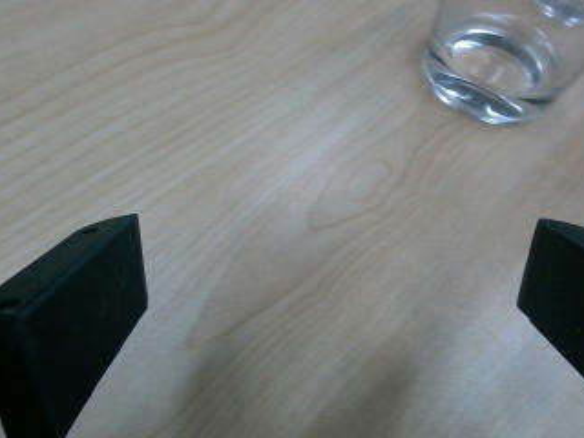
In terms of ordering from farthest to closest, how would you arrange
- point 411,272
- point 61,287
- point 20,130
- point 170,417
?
point 20,130 → point 411,272 → point 170,417 → point 61,287

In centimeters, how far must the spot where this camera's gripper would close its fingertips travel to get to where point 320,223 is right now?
3.2

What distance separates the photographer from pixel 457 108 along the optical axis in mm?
176

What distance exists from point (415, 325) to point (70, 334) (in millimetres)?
100

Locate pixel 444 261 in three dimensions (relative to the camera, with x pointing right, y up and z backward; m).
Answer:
(0.054, -0.015, -0.140)

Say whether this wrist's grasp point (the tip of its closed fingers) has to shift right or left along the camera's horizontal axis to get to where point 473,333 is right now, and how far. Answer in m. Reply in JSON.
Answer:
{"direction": "right", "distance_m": 0.048}

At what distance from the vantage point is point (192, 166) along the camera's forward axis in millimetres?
154

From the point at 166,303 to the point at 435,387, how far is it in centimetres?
8.7

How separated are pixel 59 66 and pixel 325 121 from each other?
123 mm

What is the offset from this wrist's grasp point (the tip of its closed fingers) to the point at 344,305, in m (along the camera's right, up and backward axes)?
(0.006, -0.021, -0.017)

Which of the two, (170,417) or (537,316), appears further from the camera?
(170,417)

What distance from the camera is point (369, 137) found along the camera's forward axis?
0.167m

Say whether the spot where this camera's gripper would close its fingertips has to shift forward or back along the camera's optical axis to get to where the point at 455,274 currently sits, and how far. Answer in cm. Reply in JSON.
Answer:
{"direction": "forward", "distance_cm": 2.5}

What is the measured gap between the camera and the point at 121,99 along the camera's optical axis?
170 mm

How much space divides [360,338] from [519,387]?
50mm

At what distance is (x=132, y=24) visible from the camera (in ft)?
0.644

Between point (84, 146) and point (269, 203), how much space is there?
0.077 m

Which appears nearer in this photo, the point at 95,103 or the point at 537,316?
the point at 537,316

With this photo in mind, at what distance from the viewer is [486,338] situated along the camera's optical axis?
127 mm

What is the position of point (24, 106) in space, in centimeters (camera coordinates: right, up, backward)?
(-11.2, 4.7, -16.5)

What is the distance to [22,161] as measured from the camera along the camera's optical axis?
152 millimetres

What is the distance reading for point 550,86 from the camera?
0.571ft

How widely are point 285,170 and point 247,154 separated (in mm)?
17

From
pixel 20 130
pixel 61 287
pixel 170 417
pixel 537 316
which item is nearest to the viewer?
pixel 61 287

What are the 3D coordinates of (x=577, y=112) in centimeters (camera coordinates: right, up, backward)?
(13.3, 5.0, -18.2)

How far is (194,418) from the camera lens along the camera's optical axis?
11.1 centimetres

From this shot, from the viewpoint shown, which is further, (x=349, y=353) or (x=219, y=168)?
(x=219, y=168)
